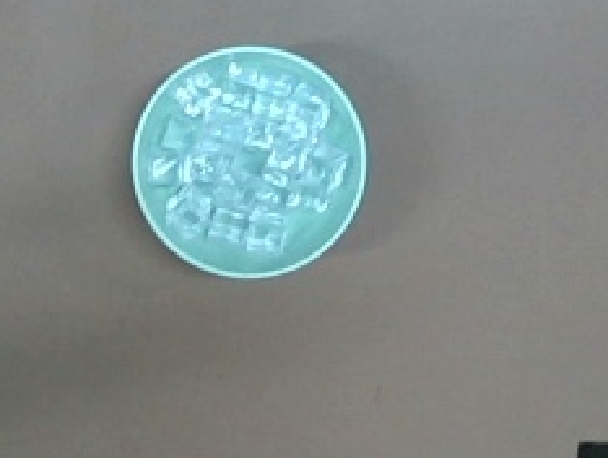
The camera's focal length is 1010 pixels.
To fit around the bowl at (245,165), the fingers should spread 13.5 centimeters.
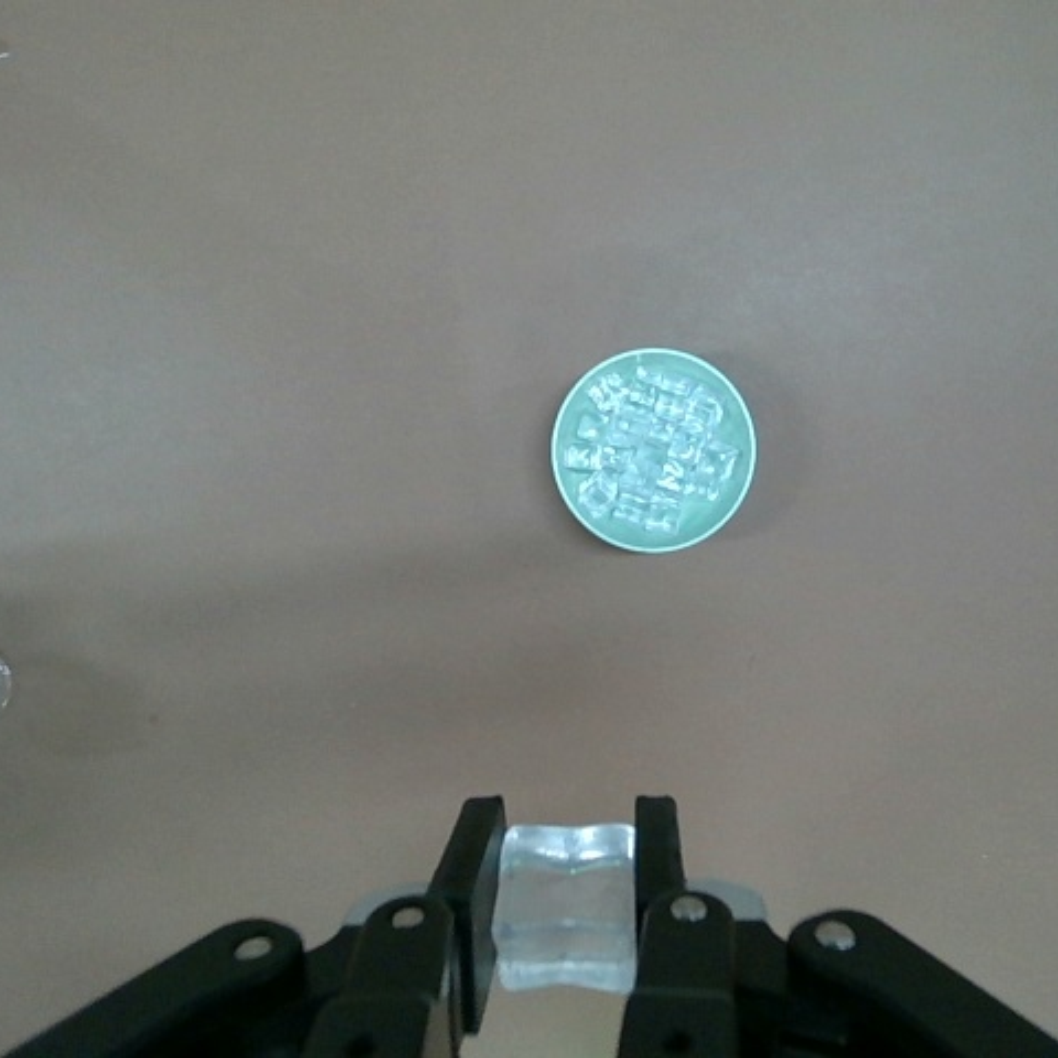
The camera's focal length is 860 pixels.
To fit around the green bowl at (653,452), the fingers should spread 13.8 centimeters.
